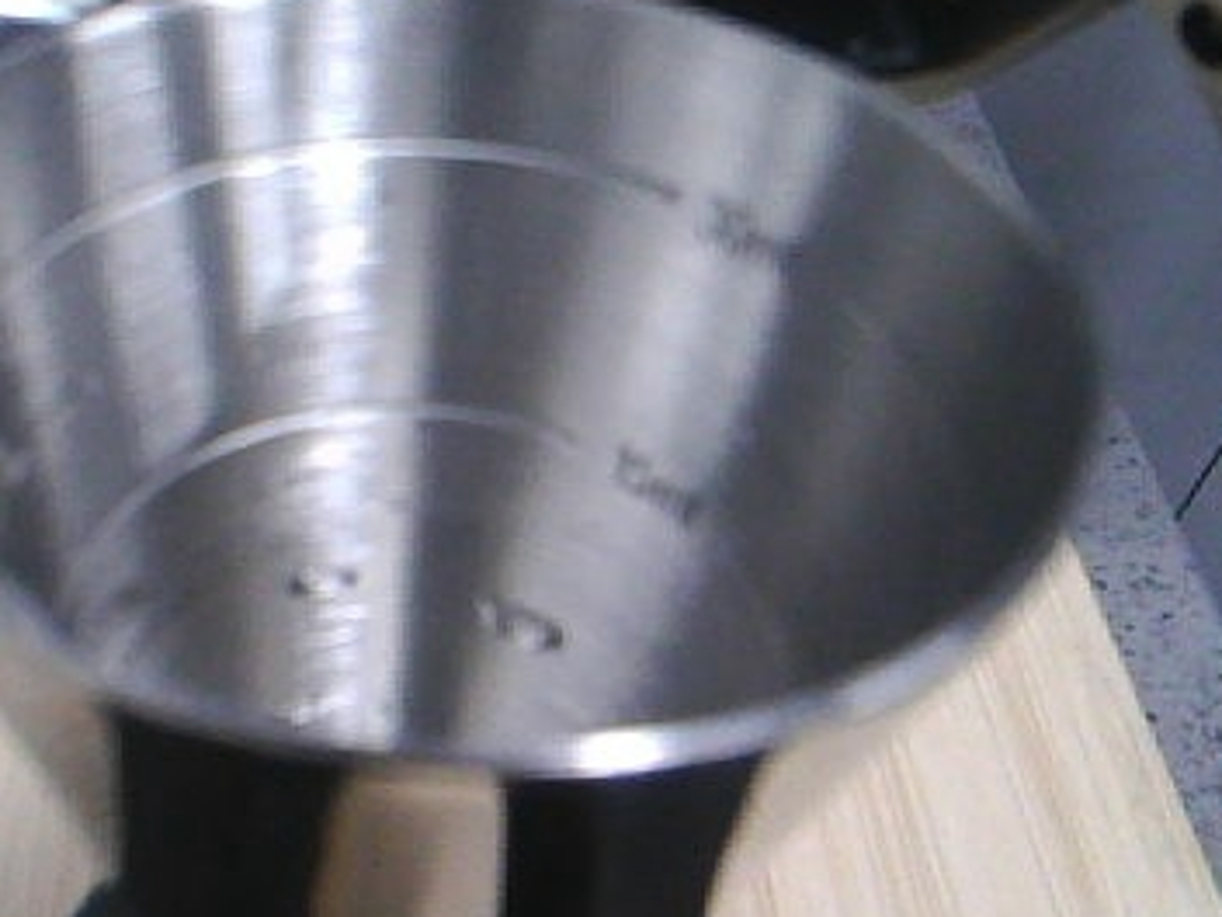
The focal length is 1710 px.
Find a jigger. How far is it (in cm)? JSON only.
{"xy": [435, 415], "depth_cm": 10.7}
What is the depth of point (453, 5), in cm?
8.8
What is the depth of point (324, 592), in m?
0.113
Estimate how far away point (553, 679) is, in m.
0.114
